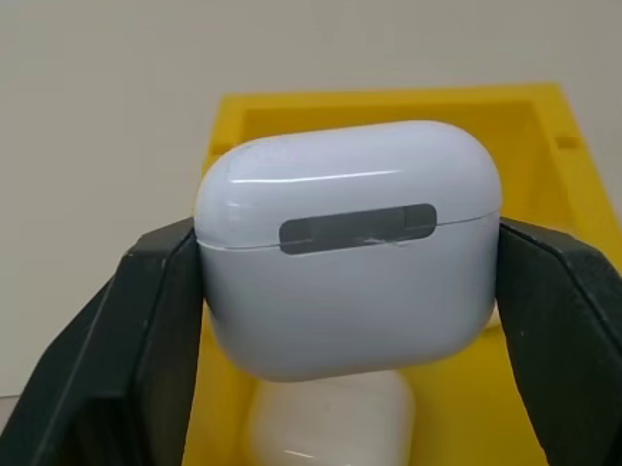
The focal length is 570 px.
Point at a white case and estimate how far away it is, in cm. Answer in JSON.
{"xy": [346, 245], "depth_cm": 8.7}
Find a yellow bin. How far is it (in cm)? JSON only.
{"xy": [545, 136], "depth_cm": 16.8}
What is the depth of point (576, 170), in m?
0.16
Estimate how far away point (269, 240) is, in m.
0.09
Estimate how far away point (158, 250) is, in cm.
8.3
